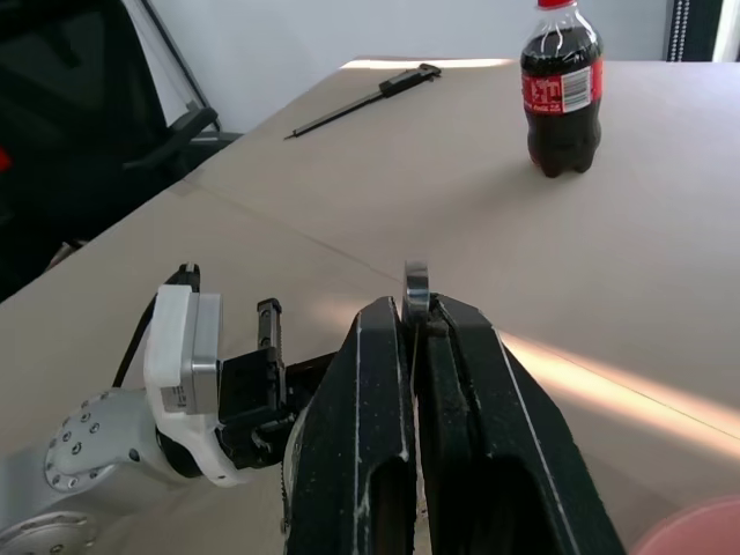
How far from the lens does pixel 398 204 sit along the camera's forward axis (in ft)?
1.518

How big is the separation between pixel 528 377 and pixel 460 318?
1.7 cm

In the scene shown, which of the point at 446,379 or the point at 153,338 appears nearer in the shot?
the point at 446,379

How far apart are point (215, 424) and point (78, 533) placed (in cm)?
9.8

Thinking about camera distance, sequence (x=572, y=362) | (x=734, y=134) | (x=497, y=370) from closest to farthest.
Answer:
1. (x=497, y=370)
2. (x=572, y=362)
3. (x=734, y=134)

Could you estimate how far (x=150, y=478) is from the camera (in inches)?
9.05

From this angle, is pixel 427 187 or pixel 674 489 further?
pixel 427 187

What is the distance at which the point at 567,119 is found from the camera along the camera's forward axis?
1.199 feet

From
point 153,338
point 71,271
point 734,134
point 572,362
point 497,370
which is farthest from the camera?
point 71,271

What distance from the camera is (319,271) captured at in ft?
1.383

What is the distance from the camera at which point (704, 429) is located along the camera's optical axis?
23.3cm

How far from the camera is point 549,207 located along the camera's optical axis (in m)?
0.389

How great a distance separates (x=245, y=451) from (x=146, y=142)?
3.460 feet

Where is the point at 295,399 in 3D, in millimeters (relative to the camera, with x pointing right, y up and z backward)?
(-33, -59, -223)

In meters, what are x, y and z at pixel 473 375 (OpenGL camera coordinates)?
(0.016, -0.014, -0.066)

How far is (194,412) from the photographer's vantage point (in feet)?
0.682

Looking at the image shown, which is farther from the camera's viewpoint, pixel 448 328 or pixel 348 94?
pixel 348 94

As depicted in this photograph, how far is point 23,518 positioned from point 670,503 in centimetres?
30.8

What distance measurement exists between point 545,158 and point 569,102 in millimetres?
57

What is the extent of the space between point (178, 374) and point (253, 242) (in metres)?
0.310

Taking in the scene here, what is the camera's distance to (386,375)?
0.216 ft

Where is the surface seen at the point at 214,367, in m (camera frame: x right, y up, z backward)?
(-0.065, -0.039, -0.201)

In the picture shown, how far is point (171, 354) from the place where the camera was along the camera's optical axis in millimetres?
195
